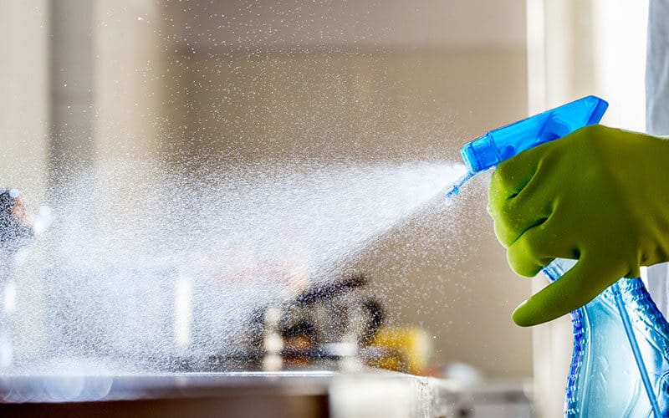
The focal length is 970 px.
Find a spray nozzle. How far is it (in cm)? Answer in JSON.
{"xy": [528, 135], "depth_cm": 57.9}
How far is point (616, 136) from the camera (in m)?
0.567
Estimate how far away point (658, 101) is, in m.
0.688
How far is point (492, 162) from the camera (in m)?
0.574
